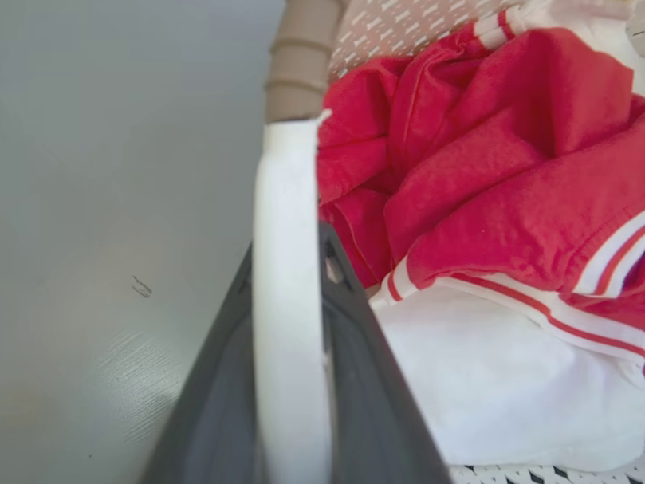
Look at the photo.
Query: Which is closest to the camera between point 500,416 and point 467,243?
Result: point 467,243
Query: From this vantage point, how far off is point 196,137, in centimeters?
Result: 36.1cm
Query: What's the z-distance of point 458,416 from the camera, in centimeters?
Result: 17.0cm
Query: how far point 500,416 from point 467,243
(in centimeters)
Result: 8.0cm
Query: How long would a straight line from point 115,249 to point 87,12 be, in centimeters?
Result: 22.2cm
Query: From where this photo was taken, how far away is point 115,249, in centimeters?
Result: 35.1cm
Query: What's the camera's distance to point 87,12, in centimeters?
Result: 31.7cm
